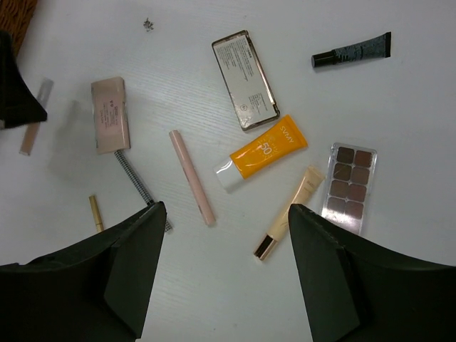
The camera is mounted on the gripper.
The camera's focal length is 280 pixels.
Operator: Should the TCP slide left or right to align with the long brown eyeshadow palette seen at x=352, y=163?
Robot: right
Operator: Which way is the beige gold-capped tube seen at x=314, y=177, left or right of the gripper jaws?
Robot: Right, I think.
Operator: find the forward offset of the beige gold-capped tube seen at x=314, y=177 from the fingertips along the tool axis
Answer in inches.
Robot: 5.1in forward.
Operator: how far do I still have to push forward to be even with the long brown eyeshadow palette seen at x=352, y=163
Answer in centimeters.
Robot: It's 14.3cm.
